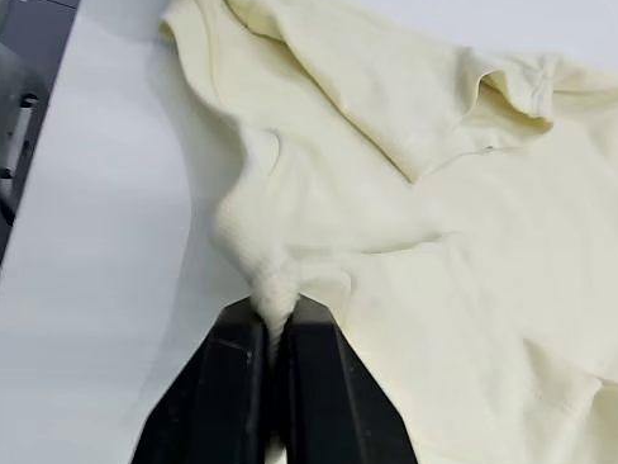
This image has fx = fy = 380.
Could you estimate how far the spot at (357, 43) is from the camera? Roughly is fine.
0.22 m
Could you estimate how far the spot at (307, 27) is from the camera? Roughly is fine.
0.21 m
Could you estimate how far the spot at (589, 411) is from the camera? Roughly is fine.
0.18 m
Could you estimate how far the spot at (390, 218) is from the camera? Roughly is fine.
0.19 m
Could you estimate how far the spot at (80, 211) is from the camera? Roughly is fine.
0.14 m
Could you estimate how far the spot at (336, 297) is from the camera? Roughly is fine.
0.14 m
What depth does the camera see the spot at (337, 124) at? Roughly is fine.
0.20 m
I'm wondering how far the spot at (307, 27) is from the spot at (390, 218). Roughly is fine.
0.10 m
